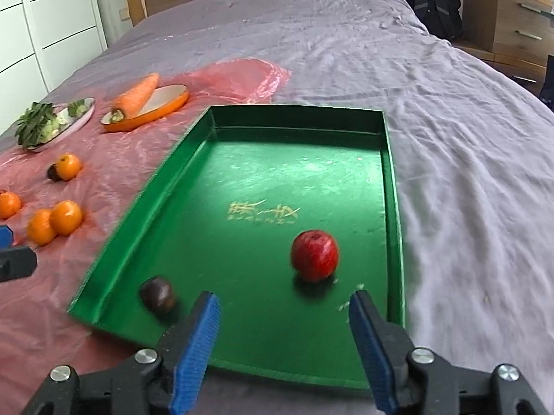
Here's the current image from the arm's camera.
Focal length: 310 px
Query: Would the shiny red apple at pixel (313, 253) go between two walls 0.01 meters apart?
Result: No
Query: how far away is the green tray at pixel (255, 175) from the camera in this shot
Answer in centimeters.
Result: About 30.7 centimeters
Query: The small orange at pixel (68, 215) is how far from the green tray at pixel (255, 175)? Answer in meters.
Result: About 0.214 meters
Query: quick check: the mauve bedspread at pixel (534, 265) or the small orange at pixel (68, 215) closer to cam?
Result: The mauve bedspread
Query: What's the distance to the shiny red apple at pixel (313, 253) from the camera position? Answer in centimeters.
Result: About 19.7 centimeters
